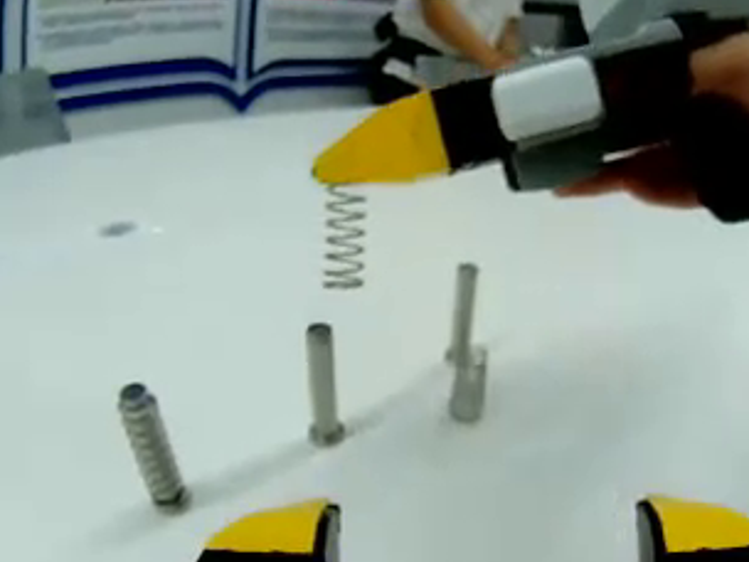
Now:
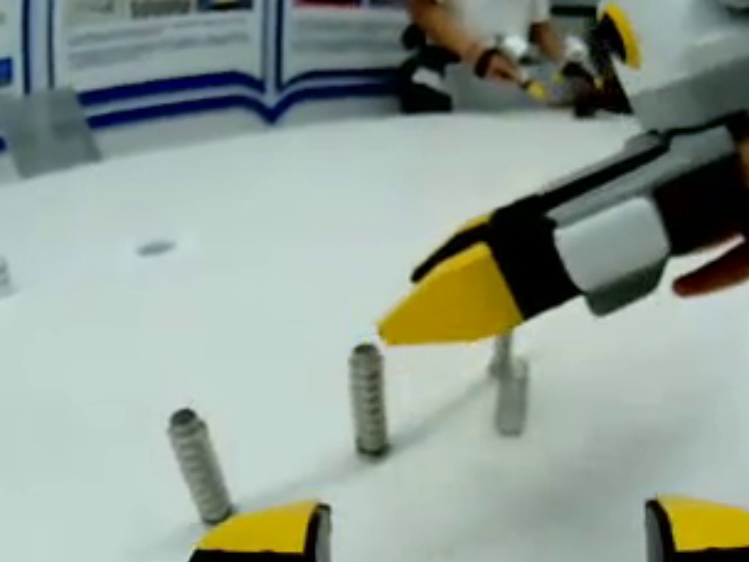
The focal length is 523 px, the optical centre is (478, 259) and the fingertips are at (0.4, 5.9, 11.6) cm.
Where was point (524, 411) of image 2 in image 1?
[482, 399]
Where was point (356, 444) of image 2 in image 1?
[310, 428]
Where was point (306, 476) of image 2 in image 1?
[263, 460]
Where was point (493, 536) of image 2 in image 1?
[458, 526]
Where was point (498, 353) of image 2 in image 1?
[456, 341]
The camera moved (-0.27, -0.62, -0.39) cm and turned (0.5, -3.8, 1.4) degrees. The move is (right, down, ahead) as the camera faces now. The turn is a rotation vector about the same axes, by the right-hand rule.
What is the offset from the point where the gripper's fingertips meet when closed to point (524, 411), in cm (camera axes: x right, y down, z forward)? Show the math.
Same point in image 1: (482, 399)
Lens distortion: small
Without the rotation = (482, 399) rotated by (-0.5, 3.8, -1.4) degrees = (520, 404)
Parallax in y = 404 − 411 = -7 px, too small to triangulate
Depth ≈ 26.3 cm
Right of the camera ≈ 2.4 cm
Down from the camera ≈ 7.9 cm
From the fingertips = (right, down, depth) − fingertips = (2.4, 7.9, 26.3) − (0.4, 5.9, 11.6) = (2.0, 2.0, 14.7) cm
Would closing now pinch that exact spot? no
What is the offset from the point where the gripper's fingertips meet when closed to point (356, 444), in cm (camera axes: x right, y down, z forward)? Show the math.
Same point in image 1: (310, 428)
Lens distortion: significant, but it mostly cancels in the depth
Without the rotation = (310, 428) rotated by (-0.5, 3.8, -1.4) degrees = (351, 433)
Parallax in y = 433 − 444 = -11 px
Pixels from centre = 433 − 259 = 174 px
Depth = (focal length × move down − pixels from centre × move ahead) / parallax = (523 × (-0.62) − 174 × (-0.39)) / (-11) = (-324.26 − (-67.86)) / (-11) = -256.4 / (-11) = 23.3 cm
Right of the camera ≈ -5.8 cm
Down from the camera ≈ 8.8 cm
From the fingertips = (right, down, depth) − fingertips = (-5.8, 8.8, 23.3) − (0.4, 5.9, 11.6) = (-6.2, 2.9, 11.7) cm
Would closing now pinch that exact spot? no
